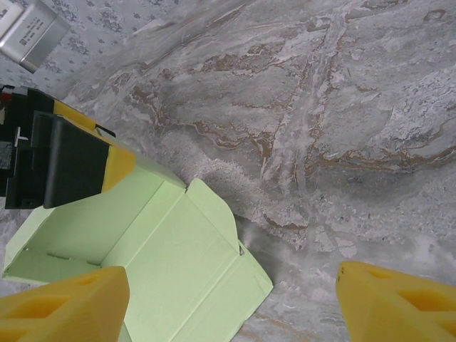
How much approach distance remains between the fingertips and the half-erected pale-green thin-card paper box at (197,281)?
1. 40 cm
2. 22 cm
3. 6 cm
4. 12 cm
4.
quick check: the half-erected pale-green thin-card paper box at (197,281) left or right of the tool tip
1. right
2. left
2.
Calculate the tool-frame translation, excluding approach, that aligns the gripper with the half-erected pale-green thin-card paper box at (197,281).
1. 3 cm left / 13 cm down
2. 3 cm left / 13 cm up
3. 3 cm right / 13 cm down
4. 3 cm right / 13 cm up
1.
